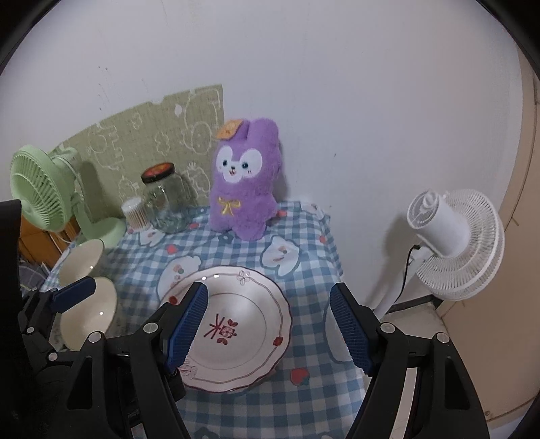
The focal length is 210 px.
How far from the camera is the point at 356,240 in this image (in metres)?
0.577

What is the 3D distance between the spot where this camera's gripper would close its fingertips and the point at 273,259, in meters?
0.209

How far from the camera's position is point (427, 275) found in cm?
39.8

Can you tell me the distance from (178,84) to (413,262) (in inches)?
25.74

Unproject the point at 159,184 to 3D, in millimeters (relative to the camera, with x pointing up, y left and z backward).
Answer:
(90, 207, -349)

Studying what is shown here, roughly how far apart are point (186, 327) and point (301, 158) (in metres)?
0.413

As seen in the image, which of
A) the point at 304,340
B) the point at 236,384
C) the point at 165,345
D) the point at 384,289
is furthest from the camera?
the point at 384,289

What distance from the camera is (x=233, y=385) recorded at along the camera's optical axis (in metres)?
0.169

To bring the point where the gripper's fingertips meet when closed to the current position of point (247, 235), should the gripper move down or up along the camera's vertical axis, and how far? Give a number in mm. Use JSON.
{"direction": "up", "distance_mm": 30}

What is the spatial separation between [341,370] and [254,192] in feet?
0.974

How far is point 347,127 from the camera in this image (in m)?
0.377

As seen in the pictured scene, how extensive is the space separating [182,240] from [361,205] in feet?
1.441

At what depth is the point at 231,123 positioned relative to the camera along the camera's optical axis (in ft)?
1.151

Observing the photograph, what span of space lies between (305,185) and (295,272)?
9.13 inches

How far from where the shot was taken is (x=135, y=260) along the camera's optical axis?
36.1 cm

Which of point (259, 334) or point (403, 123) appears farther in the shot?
point (403, 123)

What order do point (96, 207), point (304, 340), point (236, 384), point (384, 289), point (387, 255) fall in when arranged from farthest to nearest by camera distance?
point (384, 289) > point (387, 255) > point (96, 207) > point (304, 340) > point (236, 384)

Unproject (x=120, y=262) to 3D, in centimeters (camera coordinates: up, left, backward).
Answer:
(-6.4, 31.2, -35.7)

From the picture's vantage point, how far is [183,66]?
0.928 ft

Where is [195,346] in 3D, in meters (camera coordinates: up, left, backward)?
(-0.146, 0.094, -0.227)

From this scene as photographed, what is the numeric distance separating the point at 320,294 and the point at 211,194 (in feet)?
0.854

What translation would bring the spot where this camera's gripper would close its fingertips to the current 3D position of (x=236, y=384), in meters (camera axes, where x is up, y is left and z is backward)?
(-0.119, 0.034, -0.040)

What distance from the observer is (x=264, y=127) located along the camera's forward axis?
33.3cm

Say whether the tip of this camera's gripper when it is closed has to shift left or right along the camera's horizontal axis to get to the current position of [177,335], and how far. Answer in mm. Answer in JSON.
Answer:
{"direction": "left", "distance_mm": 38}

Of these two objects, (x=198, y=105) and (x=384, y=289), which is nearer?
(x=198, y=105)

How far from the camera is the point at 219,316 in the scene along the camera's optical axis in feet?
0.861

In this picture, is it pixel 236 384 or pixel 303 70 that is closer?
pixel 236 384
